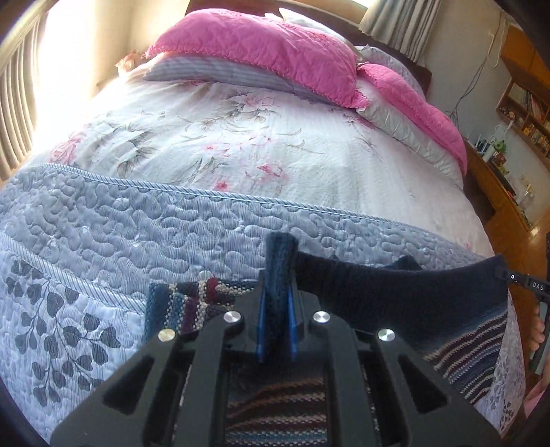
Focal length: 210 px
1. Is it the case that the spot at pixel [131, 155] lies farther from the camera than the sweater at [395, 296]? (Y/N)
Y
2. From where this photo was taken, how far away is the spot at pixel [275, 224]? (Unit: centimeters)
26.5 cm
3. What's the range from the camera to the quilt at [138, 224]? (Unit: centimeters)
22.1 cm
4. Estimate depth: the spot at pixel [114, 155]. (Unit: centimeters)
24.2 cm
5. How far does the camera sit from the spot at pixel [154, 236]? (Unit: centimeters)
22.2 cm
